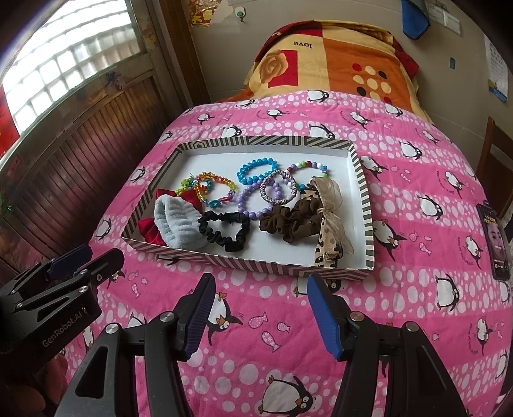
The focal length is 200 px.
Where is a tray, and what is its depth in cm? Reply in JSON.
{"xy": [264, 252], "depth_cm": 23.5}
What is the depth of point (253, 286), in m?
0.214
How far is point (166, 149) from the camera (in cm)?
39.9
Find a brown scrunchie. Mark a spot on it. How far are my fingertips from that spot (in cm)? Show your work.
Where the fingertips would meet: pixel (259, 282), depth ~ 12.9 cm
Brown scrunchie: pixel (296, 223), depth ~ 22.9 cm
Ahead = object depth - fingertip depth = 22.9 - 12.9 = 10.0 cm
Right of the fingertips ~ 4.4 cm
Down from the fingertips ~ -4.1 cm
Total distance = sqrt(ahead**2 + right**2 + down**2) = sqrt(10.0**2 + 4.4**2 + (-4.1)**2) = 11.7 cm
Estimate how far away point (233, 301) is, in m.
0.207
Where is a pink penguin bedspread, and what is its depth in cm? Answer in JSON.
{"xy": [255, 364], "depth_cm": 16.5}
